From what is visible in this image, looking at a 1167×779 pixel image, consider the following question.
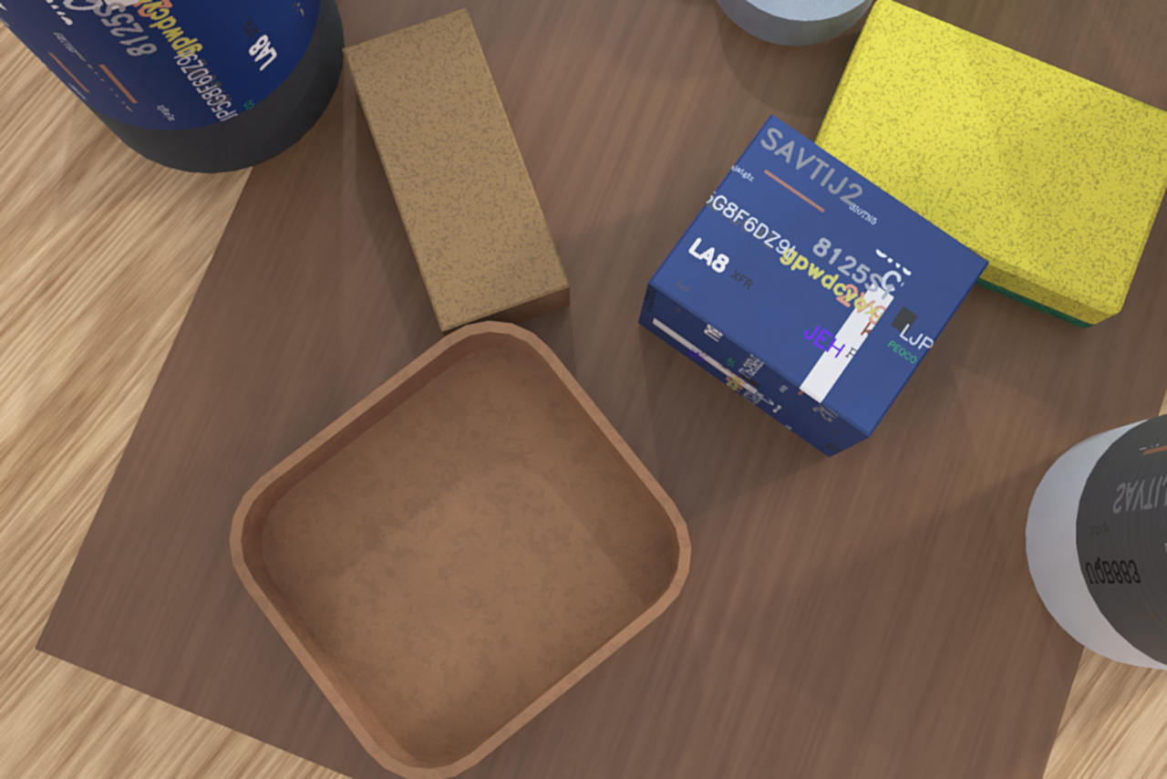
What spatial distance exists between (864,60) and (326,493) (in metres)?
0.220

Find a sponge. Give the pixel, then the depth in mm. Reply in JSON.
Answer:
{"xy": [1004, 158], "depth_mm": 392}

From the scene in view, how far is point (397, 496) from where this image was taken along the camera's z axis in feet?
1.294

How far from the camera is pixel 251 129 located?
38.9 cm

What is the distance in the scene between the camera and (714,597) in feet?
1.290

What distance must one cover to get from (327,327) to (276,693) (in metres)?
0.117

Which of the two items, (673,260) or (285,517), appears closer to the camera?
(673,260)

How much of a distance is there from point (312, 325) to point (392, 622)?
10.0 cm

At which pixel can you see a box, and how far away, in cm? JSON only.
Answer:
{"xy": [458, 174], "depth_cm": 38.6}

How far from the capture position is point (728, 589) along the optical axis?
394mm

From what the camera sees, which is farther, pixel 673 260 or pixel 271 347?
pixel 271 347

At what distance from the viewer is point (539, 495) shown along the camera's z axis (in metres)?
0.395

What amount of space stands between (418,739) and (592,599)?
68 mm

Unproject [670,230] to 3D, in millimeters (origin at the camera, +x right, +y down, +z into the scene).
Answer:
(29, -53, 412)

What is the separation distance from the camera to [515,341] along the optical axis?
38.6 centimetres

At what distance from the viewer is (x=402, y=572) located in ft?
1.281

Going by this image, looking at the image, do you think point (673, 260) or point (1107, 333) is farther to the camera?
point (1107, 333)

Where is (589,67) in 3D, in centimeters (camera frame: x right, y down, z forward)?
(0.2, -10.9, 42.1)

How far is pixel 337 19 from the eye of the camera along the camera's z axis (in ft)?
1.350
